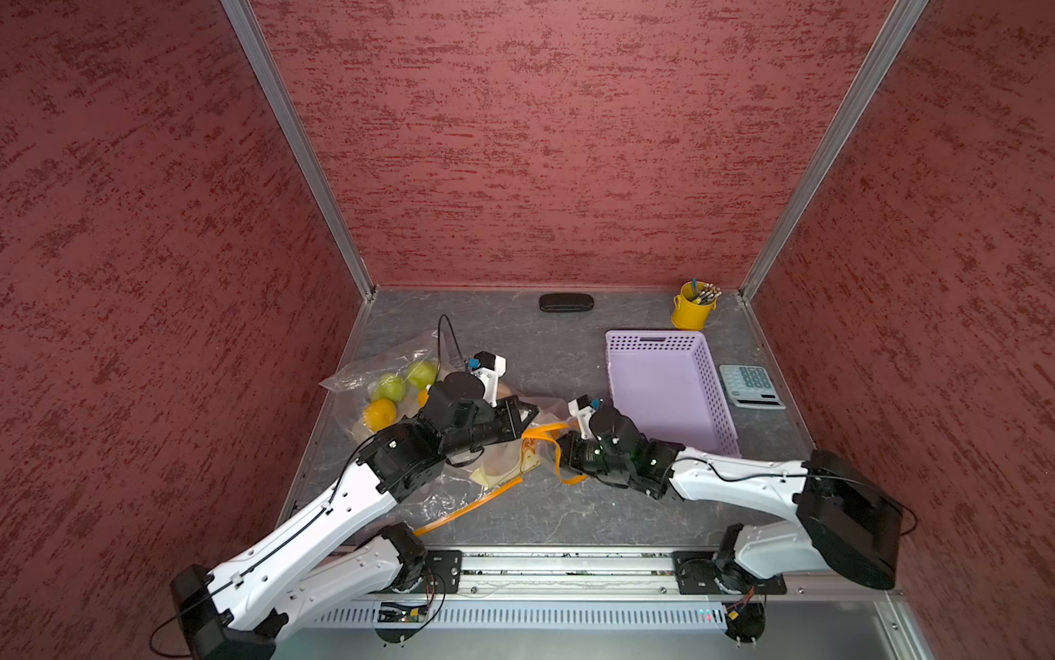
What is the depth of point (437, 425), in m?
0.515
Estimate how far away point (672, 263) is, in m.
1.177
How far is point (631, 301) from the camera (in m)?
1.211
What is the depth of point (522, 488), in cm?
85.6
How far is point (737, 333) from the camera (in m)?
1.144
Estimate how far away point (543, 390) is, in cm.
103.0
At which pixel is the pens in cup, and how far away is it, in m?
(703, 293), 0.997 m
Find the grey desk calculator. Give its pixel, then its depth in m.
(747, 386), 1.001 m
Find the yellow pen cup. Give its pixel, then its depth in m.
(691, 309), 1.075 m
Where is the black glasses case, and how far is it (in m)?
(554, 301), 1.181 m
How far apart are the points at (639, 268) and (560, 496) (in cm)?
68.9
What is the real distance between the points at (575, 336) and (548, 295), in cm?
17.8
